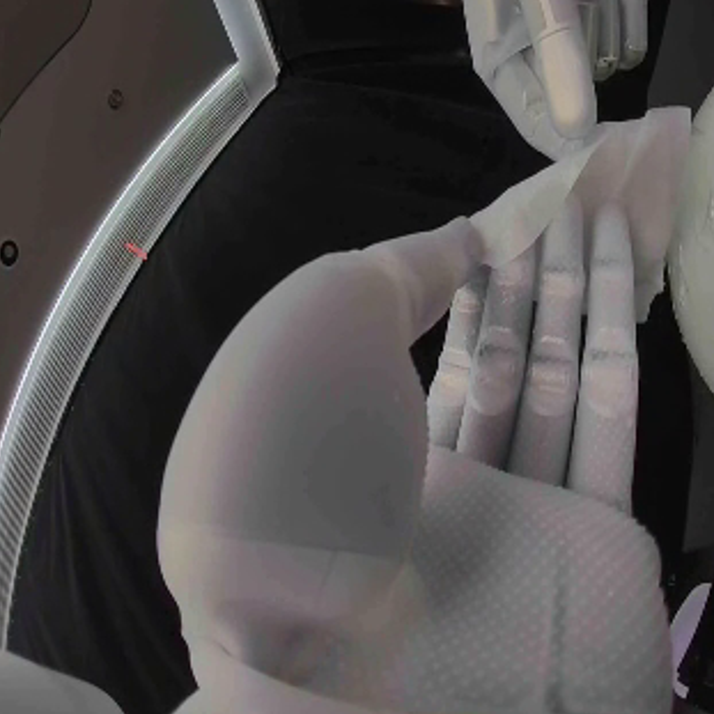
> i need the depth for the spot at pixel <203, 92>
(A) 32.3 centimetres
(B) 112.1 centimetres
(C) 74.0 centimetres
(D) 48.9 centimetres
(B) 112.1 centimetres
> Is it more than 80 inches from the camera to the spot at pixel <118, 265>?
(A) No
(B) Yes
(A) No
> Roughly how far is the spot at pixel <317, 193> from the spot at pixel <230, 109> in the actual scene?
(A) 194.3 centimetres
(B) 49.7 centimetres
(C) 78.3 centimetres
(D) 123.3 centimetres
(C) 78.3 centimetres
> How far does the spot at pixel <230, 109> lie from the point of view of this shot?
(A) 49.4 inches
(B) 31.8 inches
(A) 49.4 inches
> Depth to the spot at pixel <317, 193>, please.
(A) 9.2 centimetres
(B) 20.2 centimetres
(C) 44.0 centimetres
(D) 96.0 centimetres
(D) 96.0 centimetres
